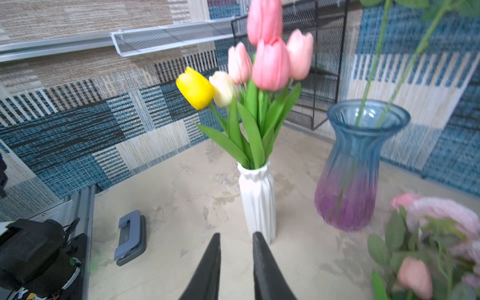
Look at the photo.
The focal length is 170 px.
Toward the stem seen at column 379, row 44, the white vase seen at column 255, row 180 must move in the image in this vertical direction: up.
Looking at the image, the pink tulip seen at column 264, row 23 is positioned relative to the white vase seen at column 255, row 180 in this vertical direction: up.
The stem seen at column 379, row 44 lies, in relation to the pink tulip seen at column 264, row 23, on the right side of it in the image.
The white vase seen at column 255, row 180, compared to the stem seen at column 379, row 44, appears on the left side in the image.
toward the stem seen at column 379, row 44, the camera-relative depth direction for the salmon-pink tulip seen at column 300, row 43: farther
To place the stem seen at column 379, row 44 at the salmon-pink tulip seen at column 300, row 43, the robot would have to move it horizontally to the left in the image.
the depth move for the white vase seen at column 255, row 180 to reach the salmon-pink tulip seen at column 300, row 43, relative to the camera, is closer
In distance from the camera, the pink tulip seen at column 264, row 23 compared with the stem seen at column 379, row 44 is closer.
